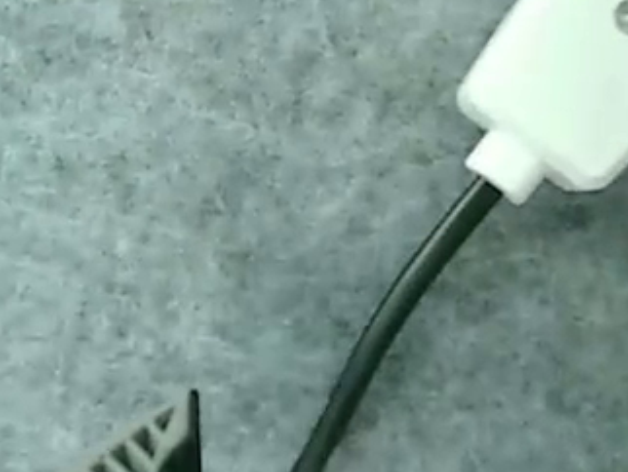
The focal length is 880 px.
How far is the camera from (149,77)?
0.17 metres

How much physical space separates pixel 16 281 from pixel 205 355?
3.9cm

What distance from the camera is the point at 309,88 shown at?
0.17m

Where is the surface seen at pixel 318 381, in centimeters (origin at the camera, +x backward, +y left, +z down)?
(-17.3, -0.1, 2.8)

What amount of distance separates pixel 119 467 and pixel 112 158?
77mm

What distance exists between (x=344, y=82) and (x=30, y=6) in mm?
62

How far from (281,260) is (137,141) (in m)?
0.04

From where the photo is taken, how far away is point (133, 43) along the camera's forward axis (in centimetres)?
16.9

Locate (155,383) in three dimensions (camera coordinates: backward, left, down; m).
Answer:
(-0.171, 0.031, 0.029)

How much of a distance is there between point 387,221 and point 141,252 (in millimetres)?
48

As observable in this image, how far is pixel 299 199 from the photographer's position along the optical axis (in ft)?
0.56

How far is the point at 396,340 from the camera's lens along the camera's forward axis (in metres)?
0.17

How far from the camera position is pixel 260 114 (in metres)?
0.17

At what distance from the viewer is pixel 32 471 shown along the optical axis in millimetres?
172

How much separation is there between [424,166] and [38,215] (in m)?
0.07

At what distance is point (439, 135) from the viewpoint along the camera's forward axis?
0.17 m

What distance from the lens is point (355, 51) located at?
16.9 cm

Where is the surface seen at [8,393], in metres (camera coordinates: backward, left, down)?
(-0.170, 0.059, 0.031)
